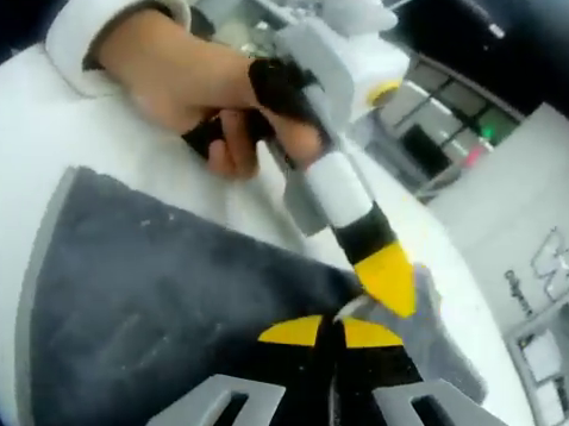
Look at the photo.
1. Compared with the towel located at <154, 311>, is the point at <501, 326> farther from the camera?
Yes.
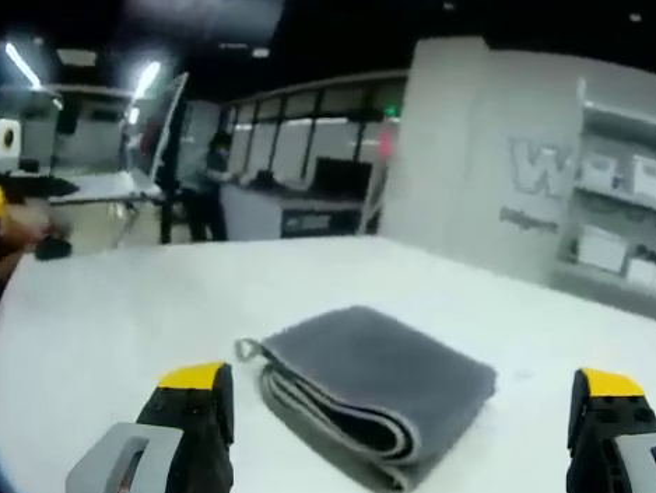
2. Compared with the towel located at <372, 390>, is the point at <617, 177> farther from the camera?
Yes.
